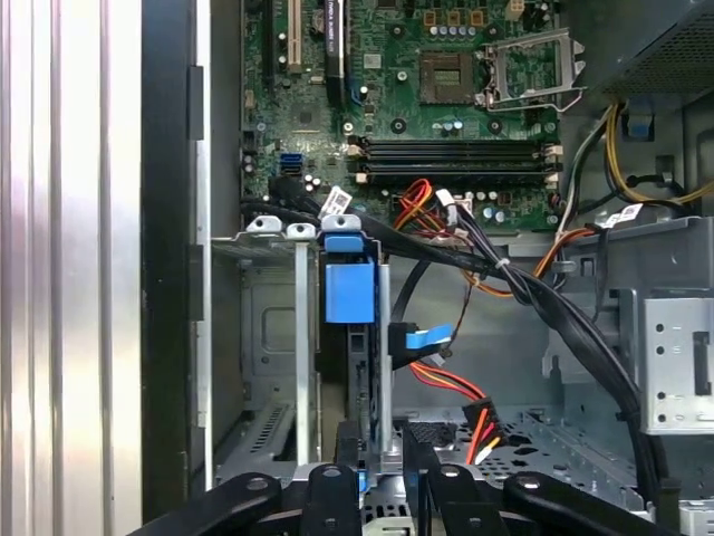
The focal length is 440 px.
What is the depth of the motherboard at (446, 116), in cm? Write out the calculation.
True size ≈ 24.0 cm
Opposite edges: (244, 116), (557, 116)
Size in pixels = 557 − 244 = 313 px
Distance = focal length × true size ÷ size in pixels = 440 × 24.0 ÷ 313 = 33.7 cm
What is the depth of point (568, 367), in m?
0.29
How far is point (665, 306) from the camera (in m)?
0.19
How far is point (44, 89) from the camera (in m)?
0.35
